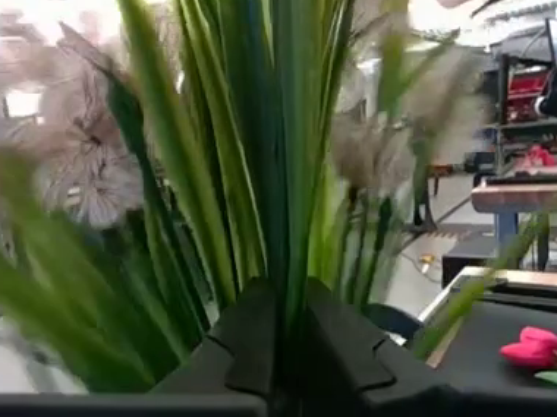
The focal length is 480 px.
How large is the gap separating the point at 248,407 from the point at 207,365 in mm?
32

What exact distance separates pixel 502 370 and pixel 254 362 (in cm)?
47.7

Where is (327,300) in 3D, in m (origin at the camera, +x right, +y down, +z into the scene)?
(0.009, 0.017, 0.090)

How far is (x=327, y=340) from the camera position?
0.07 m

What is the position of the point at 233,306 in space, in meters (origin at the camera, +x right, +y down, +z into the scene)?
(-0.008, 0.018, 0.086)

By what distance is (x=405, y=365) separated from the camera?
2.62 inches

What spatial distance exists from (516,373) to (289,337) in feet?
1.48

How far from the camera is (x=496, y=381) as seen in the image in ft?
1.48

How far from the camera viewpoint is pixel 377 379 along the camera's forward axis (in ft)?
0.21

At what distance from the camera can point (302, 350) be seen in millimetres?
84

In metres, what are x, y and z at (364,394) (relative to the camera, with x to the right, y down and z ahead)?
(0.011, 0.023, 0.059)

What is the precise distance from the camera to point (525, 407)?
0.04 metres

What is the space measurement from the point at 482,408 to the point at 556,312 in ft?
2.05

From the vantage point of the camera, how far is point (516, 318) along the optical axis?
565 mm

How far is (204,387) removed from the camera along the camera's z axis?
5.9 centimetres

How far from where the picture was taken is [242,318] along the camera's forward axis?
81 mm
